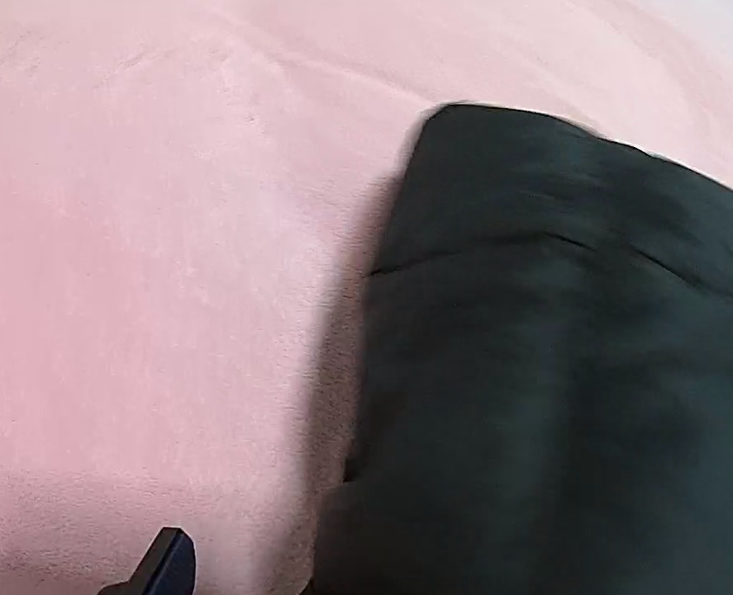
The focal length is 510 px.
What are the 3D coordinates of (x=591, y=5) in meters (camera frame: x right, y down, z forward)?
(0.218, -0.298, 0.407)

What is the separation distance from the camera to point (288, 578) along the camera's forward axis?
138 mm

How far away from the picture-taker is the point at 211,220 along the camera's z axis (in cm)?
20.3

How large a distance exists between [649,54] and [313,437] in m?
0.450

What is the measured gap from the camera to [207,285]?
7.34 inches

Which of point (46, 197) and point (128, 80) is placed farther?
point (128, 80)

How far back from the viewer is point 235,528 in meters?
0.141

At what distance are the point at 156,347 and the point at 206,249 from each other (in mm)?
46

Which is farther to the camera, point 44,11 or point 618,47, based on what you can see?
point 618,47

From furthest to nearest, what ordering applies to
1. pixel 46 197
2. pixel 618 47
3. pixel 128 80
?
pixel 618 47 → pixel 128 80 → pixel 46 197

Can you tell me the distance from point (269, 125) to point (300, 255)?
82 mm

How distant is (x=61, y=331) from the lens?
6.39 inches

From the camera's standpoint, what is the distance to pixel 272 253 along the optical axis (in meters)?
0.198

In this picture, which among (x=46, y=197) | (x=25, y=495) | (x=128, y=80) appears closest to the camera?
(x=25, y=495)

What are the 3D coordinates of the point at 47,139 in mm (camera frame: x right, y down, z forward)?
(-156, -89, 215)

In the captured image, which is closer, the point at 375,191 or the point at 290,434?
the point at 290,434

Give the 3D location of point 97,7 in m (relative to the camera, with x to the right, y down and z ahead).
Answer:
(-0.182, -0.223, 0.289)

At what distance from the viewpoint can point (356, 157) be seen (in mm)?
233

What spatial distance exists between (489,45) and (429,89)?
8.5cm

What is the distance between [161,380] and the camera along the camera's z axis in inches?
6.37

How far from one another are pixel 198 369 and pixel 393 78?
19.9 centimetres

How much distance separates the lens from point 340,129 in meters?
0.243

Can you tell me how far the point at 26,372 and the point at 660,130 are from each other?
0.395 m
